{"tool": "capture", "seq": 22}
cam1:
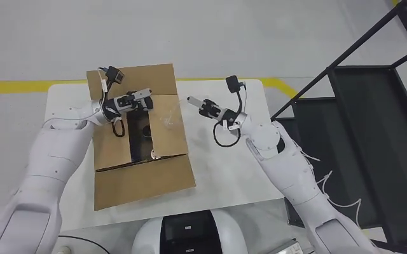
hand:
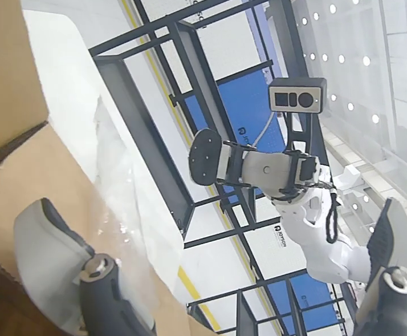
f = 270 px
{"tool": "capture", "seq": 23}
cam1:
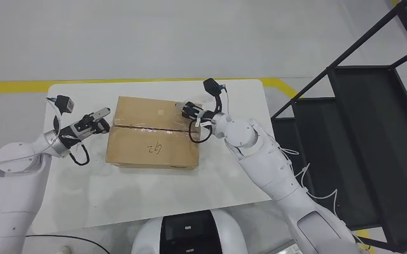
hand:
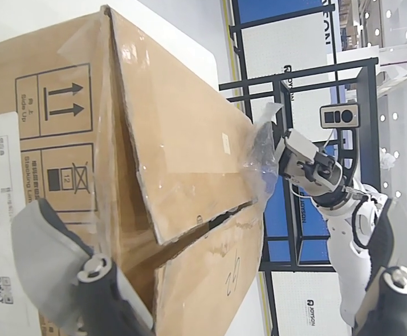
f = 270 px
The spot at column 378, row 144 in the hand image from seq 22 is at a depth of 17.2 feet.
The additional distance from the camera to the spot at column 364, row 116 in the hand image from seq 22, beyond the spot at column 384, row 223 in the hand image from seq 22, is 17.3 feet.
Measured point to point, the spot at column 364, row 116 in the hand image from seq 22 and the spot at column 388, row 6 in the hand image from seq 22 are 6.9 feet apart.
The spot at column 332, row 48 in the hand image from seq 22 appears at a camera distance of 17.8 feet.
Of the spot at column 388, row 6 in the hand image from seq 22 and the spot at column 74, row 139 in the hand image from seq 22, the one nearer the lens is the spot at column 74, row 139 in the hand image from seq 22.
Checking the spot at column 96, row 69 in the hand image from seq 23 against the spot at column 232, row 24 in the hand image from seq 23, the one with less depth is the spot at column 96, row 69 in the hand image from seq 23.
